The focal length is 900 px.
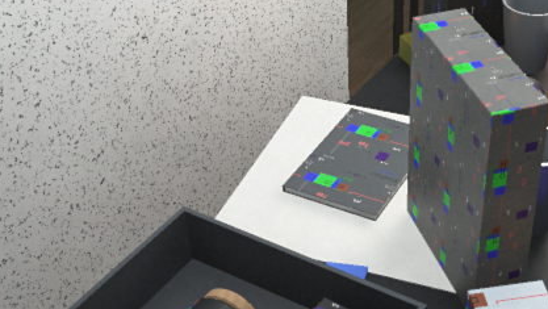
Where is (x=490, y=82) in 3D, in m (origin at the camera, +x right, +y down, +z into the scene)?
(0.200, -0.067, 0.816)

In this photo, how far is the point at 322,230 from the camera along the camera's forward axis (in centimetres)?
106.4

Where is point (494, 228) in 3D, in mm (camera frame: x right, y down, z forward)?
(216, 72, 862)

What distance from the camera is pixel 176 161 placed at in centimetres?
153.6

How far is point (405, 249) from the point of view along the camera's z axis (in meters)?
1.028

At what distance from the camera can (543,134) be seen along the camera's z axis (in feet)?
2.643

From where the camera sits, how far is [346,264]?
100.5 centimetres

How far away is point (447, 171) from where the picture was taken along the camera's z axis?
91.5cm

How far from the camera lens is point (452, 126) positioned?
0.874 m

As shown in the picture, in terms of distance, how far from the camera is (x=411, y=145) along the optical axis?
1009 mm

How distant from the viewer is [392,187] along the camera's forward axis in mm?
1102
